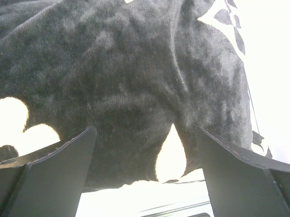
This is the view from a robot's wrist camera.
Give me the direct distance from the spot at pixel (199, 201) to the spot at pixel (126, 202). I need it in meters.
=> 0.154 meters.
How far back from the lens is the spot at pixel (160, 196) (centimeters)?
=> 36.7 centimeters.
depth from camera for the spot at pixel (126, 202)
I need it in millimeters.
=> 360 millimeters.
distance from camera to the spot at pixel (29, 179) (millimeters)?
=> 69 millimeters.
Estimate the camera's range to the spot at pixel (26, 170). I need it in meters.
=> 0.067 meters.
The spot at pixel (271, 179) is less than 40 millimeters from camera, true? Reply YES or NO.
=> NO.
